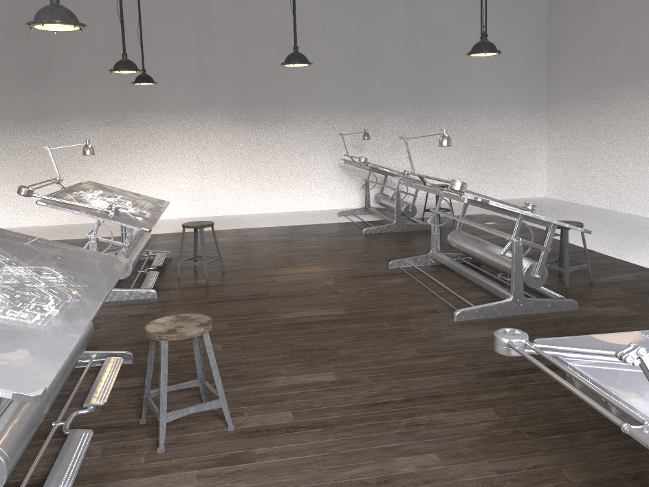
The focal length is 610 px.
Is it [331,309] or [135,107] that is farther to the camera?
[135,107]

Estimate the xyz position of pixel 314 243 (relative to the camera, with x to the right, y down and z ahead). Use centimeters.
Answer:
(-12, 0, 754)

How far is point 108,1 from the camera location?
9.42m

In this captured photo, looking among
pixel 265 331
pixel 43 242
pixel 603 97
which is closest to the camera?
pixel 43 242

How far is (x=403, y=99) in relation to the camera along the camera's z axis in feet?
34.5

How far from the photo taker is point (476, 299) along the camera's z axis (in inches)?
195

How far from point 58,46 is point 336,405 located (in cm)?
848

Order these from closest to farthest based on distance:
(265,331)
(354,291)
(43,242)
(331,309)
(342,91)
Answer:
(43,242) → (265,331) → (331,309) → (354,291) → (342,91)

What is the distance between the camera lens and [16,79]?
940cm

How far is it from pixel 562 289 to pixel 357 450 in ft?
10.1

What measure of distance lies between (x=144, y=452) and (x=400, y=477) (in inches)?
45.5

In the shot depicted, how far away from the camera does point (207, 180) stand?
1019 centimetres

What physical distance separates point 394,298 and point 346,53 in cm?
633

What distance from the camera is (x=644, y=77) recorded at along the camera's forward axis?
839cm

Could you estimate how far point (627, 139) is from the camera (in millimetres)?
8880

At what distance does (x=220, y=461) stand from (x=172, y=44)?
837 cm

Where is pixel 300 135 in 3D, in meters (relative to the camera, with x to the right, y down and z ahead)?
(-0.42, -1.84, 10.31)

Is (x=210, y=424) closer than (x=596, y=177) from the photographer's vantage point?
Yes

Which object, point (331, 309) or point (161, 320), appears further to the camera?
point (331, 309)

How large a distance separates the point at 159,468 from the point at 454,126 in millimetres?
9140

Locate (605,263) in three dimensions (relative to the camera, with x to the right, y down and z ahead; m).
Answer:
(2.78, 0.19, 6.01)

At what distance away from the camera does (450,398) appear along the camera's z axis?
127 inches

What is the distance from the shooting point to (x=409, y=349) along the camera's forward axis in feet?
12.9
